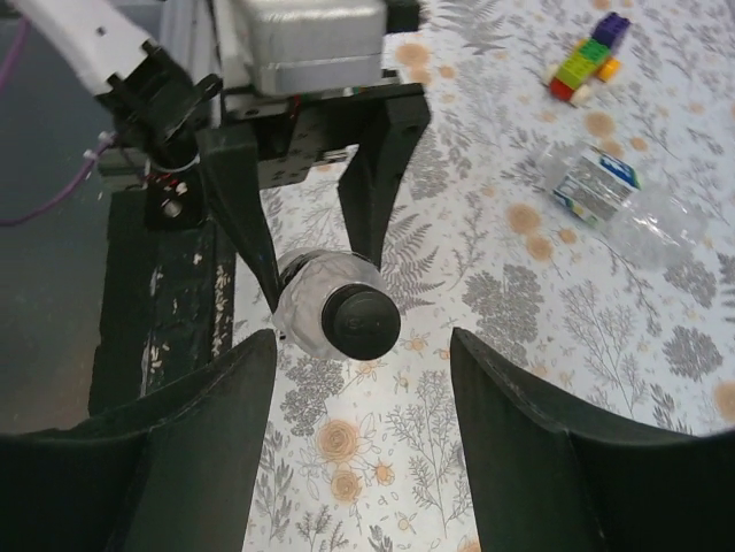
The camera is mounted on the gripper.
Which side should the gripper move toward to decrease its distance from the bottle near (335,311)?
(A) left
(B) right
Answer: A
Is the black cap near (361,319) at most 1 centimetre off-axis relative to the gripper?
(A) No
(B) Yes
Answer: A
